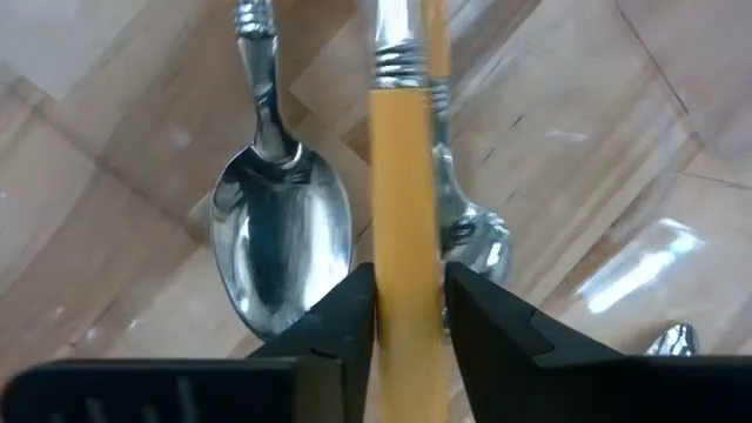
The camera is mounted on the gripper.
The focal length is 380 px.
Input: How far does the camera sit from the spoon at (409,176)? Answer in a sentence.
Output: I'd say 92mm.
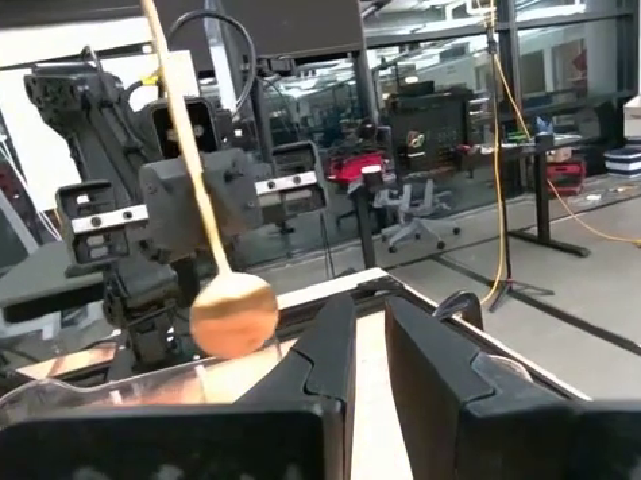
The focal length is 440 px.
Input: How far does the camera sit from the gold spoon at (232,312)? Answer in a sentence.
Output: I'd say 247mm.
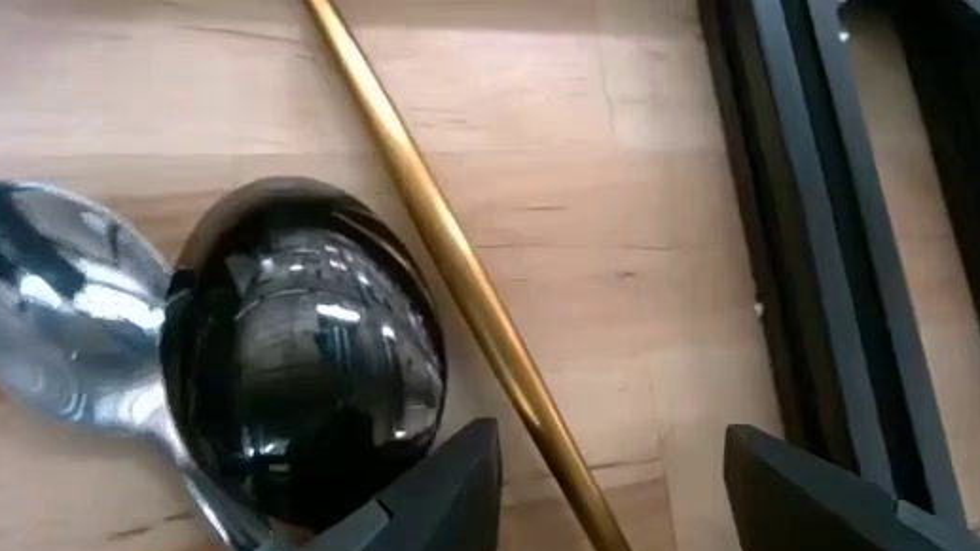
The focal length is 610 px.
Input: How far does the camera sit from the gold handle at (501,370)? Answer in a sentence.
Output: I'd say 108mm.
